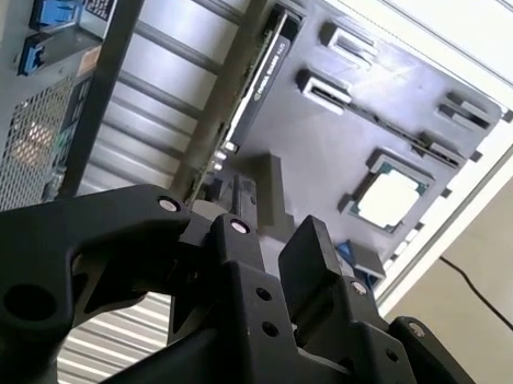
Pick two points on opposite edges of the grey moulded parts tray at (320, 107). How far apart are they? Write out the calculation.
Actual size ≈ 21.3 cm
Edges: (218, 78), (431, 203)
Size in pixels = sqrt((431 - 218)^2 + (203 - 78)^2) = 247 px
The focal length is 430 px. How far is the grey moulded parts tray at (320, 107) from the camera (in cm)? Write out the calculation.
Distance from the camera = focal length * actual size / size in pixels = 430 * 21.3 / 247 = 37.1 cm
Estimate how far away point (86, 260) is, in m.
0.085
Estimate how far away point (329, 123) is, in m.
0.348
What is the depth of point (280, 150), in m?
0.359
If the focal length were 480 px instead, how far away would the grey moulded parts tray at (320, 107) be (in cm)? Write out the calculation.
Distance from the camera = focal length * actual size / size in pixels = 480 * 21.3 / 247 = 41.4 cm
